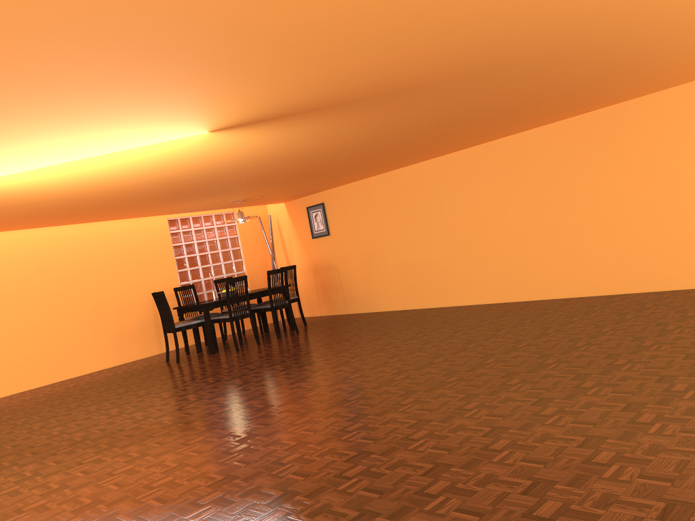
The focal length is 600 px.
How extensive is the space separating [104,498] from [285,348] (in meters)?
3.53

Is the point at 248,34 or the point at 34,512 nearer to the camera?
the point at 248,34

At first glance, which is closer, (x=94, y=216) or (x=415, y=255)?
(x=94, y=216)

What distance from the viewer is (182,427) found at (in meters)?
3.68

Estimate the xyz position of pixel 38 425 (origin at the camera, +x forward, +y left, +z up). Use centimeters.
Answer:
(455, 234, -125)

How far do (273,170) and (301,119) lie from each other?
1900 mm

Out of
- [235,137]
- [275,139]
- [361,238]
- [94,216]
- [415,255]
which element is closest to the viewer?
[235,137]

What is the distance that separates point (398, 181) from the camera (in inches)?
287

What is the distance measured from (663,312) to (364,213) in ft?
13.3

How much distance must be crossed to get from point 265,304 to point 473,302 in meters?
2.41

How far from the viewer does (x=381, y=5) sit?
6.99 ft

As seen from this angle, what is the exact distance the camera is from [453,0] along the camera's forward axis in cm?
221

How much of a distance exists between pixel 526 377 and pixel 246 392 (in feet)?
6.60

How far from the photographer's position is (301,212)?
28.3 ft

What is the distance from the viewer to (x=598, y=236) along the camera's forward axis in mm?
5671

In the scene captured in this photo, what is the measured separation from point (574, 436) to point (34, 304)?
20.4 feet

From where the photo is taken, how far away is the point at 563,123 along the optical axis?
5.74 m

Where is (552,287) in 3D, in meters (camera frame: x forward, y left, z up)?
(6.07, -2.07, -0.28)

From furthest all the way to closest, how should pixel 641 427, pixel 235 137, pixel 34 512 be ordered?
pixel 235 137 > pixel 34 512 > pixel 641 427

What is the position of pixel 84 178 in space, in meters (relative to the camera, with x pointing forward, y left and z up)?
(4.23, 1.85, 0.58)

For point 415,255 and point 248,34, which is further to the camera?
point 415,255

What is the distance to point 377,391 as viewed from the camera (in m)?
3.67

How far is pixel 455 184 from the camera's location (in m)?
6.71
